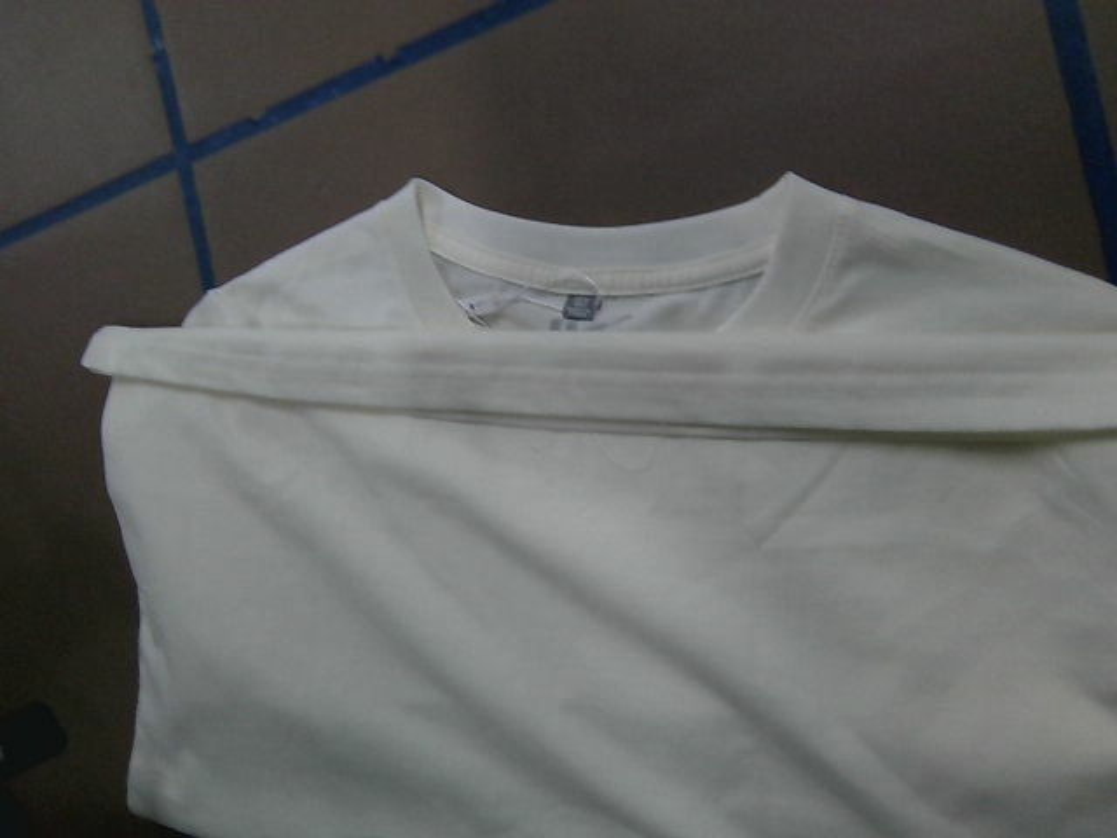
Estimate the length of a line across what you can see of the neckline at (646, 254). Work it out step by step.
Actual size ≈ 19.2 cm
Opposite edges: (395, 258), (832, 252)
Apparent size = √((832 - 395)² + (258 - 252)²) = 437 px
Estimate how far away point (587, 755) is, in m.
0.354
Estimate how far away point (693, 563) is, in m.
0.333
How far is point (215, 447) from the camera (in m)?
0.419
